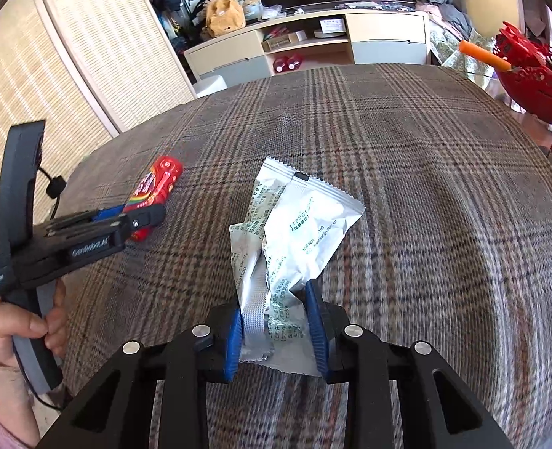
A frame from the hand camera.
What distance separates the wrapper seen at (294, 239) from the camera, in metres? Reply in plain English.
In camera coordinates, the wrapper seen at (294, 239) has a depth of 0.11 m.
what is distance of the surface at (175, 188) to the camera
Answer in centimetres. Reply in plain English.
The depth of the surface at (175, 188) is 23 cm.
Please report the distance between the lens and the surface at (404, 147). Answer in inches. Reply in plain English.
The camera is separated from the surface at (404, 147) by 7 in.
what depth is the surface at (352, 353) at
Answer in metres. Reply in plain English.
From the lens, the surface at (352, 353) is about 0.07 m away.
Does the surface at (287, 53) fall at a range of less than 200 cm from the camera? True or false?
true
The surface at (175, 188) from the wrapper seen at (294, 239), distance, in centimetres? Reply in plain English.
The distance from the surface at (175, 188) to the wrapper seen at (294, 239) is 17 cm.
